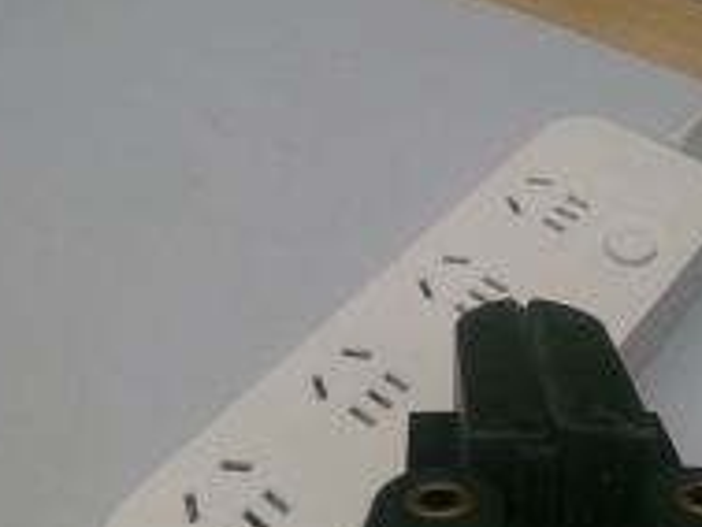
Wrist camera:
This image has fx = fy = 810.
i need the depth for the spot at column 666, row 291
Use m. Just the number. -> 0.219
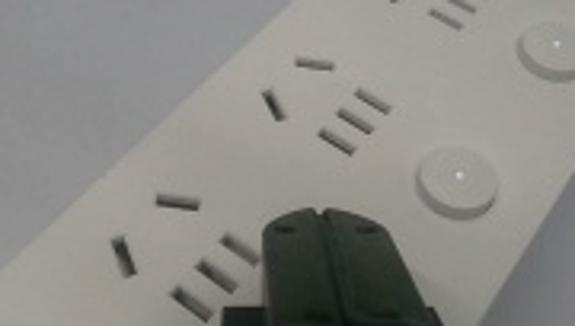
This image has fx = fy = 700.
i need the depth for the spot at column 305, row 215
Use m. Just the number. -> 0.118
